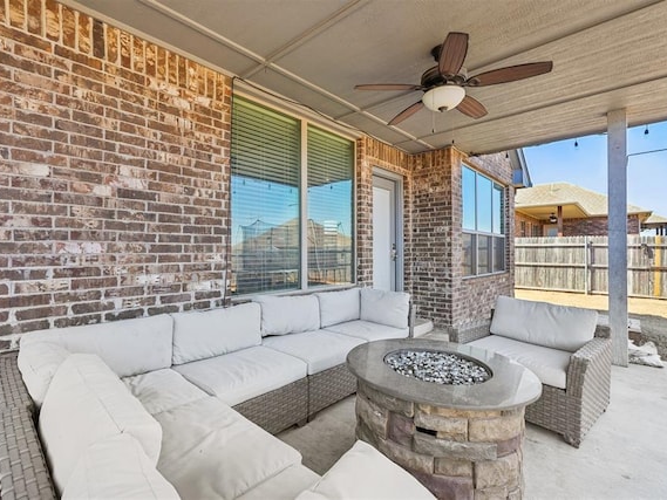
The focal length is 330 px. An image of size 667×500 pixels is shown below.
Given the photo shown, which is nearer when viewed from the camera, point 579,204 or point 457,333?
point 457,333

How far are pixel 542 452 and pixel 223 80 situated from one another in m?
3.81

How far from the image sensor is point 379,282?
5201mm

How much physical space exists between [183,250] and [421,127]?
10.7ft

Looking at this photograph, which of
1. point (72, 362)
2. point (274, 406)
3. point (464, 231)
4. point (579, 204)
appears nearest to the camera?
point (72, 362)

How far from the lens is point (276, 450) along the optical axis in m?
1.31

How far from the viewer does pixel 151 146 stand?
2.48 metres

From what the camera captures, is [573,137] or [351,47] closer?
[351,47]

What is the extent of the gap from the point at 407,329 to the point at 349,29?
2.78 meters

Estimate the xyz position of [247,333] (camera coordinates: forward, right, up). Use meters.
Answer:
(2.65, -0.71, -0.68)

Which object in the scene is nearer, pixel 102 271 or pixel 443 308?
pixel 102 271

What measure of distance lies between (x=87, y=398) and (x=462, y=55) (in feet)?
8.80

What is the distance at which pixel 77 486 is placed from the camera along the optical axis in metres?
0.66

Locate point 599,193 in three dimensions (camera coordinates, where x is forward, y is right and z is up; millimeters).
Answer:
(13238, 10402, 2211)

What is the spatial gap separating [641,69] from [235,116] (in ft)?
12.1

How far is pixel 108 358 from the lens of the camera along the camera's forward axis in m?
1.92

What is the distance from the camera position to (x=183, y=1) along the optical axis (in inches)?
81.5

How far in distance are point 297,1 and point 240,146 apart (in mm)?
1500

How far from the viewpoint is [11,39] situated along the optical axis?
187cm

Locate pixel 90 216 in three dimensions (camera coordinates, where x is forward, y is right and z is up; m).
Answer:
(2.18, -1.67, 0.23)

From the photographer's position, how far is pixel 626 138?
385 centimetres

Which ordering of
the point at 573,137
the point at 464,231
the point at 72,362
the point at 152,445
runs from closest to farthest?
the point at 152,445 → the point at 72,362 → the point at 573,137 → the point at 464,231

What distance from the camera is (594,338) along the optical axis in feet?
8.88
